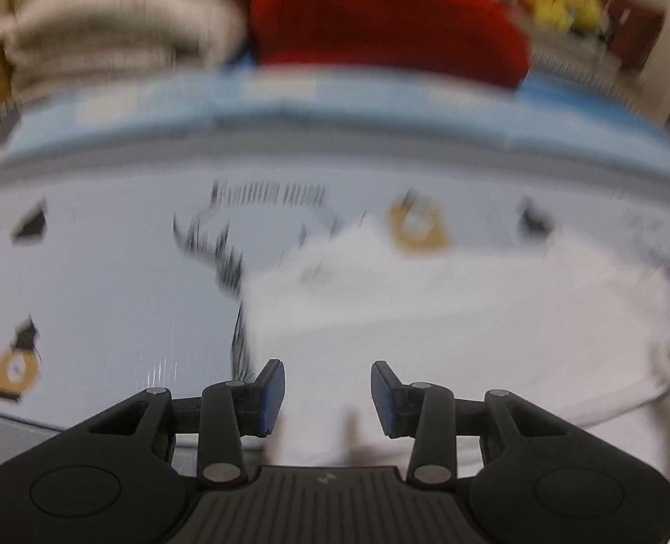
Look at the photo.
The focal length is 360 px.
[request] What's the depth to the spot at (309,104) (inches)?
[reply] 18.2 inches
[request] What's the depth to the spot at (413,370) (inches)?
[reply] 9.9 inches
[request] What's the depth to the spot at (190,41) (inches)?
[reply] 18.6 inches
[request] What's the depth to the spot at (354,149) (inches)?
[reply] 16.8 inches
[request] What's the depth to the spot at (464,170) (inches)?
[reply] 16.9 inches
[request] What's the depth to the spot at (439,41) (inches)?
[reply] 21.1 inches
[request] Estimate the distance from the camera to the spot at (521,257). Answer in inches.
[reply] 13.4 inches
